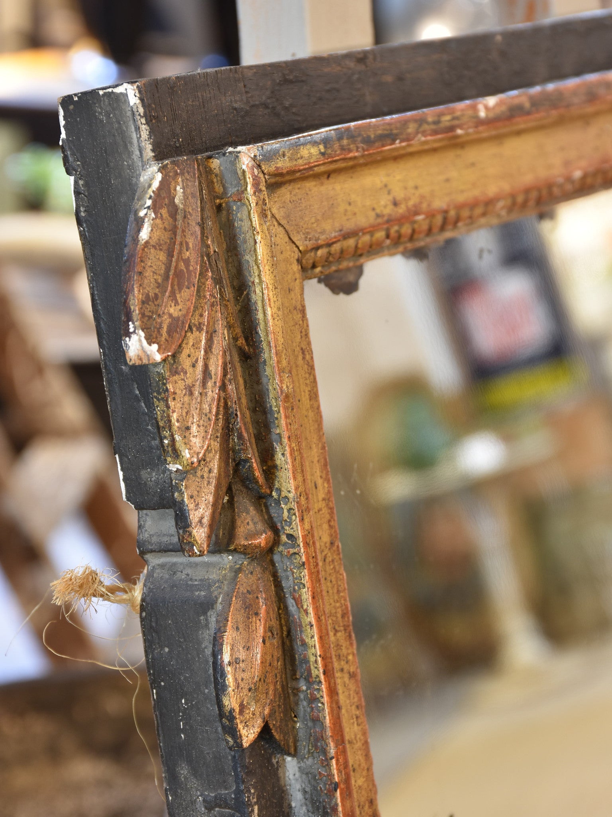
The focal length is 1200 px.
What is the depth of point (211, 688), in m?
0.32
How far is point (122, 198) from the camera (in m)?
0.32
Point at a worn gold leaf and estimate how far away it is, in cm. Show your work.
Position in the image: (161, 261)
Opposite edges: (147, 363), (175, 160)
Size in pixels = sqrt((175 - 147)**2 + (363 - 160)**2) = 205 px
Physical size ~ 5.2 cm
Depth = focal length * physical size / size in pixels = 1200 * 5.2 / 205 = 30.4 cm
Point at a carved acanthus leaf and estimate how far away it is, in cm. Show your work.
Position in the image: (209, 428)
Opposite edges: (160, 166), (286, 751)
Size in pixels = sqrt((286 - 160)**2 + (751 - 166)**2) = 598 px
Physical size ~ 15.7 cm
Depth = focal length * physical size / size in pixels = 1200 * 15.7 / 598 = 31.5 cm
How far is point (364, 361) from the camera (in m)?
0.40
